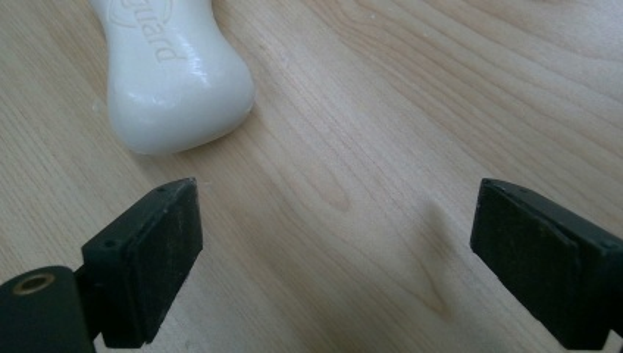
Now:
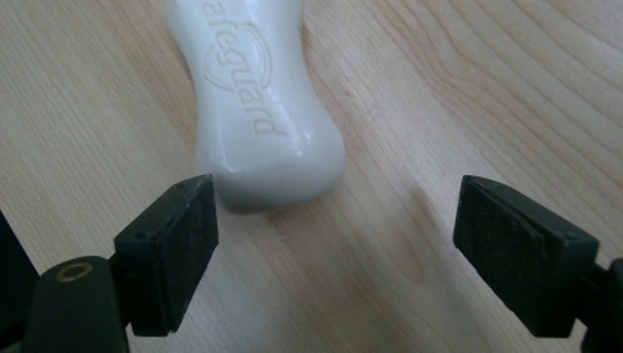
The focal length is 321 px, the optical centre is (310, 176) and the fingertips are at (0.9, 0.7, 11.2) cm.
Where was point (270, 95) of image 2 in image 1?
[170, 27]
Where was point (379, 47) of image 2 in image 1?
[288, 6]
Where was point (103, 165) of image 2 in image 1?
[25, 137]
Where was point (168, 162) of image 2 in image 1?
[92, 127]
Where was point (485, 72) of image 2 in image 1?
[385, 17]
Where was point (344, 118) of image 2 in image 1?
[260, 68]
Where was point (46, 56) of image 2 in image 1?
out of view
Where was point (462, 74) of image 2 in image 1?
[364, 20]
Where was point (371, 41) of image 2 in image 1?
[280, 2]
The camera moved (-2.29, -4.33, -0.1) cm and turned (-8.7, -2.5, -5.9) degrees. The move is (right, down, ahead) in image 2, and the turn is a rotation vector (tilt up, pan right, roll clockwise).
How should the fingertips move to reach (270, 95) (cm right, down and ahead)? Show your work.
In image 1: (170, 27)
Lens distortion: small
Corrected for the turn = (170, 27) rotated by (8.7, 2.5, 5.9) degrees = (194, -48)
Parallax in y = -48 - 95 = -143 px
Pixels from centre = -48 - 176 = -224 px
Depth = (focal length × move down - pixels from centre × move ahead) / parallax = (321 × (-4.33) - (-224) × (-0.1)) / (-143) = (-1389.93 - 22.4) / (-143) = -1412.33 / (-143) = 9.9 cm
Right of the camera = (x - centre x) × depth / focal length = (270 - 310) × 9.9 / 321 = -1.2 cm
Down from the camera = (y - centre y) × depth / focal length = (95 - 176) × 9.9 / 321 = -2.5 cm
Offset = (right, down, depth) - fingertips = (-1.2, -2.5, 9.9) - (0.9, 0.7, 11.2) = (-2.1, -3.2, -1.3) cm
Between the fingers? no
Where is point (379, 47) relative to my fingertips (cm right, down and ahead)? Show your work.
In image 1: (288, 6)
Lens distortion: small
Corrected for the turn = (288, 6) rotated by (8.7, 2.5, 5.9) degrees = (323, -63)
Parallax in y = -63 - 47 = -110 px
Pixels from centre = -63 - 176 = -239 px
Depth = (focal length × move down - pixels from centre × move ahead) / parallax = (321 × (-4.33) - (-239) × (-0.1)) / (-110) = (-1389.93 - 23.9) / (-110) = -1413.83 / (-110) = 12.9 cm
Right of the camera = (x - centre x) × depth / focal length = (379 - 310) × 12.9 / 321 = 2.8 cm
Down from the camera = (y - centre y) × depth / focal length = (47 - 176) × 12.9 / 321 = -5.2 cm
Offset = (right, down, depth) - fingertips = (2.8, -5.2, 12.9) - (0.9, 0.7, 11.2) = (1.9, -5.9, 1.7) cm
Between the fingers? no
